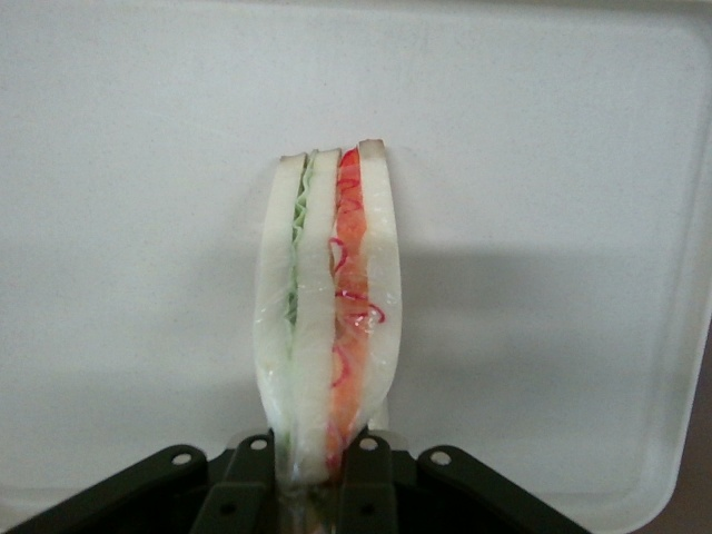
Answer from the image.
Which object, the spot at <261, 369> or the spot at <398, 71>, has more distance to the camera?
the spot at <398, 71>
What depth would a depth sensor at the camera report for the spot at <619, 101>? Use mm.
approximately 197 mm
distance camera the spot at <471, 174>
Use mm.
approximately 201 mm
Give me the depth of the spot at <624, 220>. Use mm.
approximately 208 mm
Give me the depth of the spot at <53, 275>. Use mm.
approximately 204 mm
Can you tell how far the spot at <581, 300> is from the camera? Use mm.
approximately 216 mm
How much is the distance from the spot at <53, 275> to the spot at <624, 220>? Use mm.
approximately 275 mm
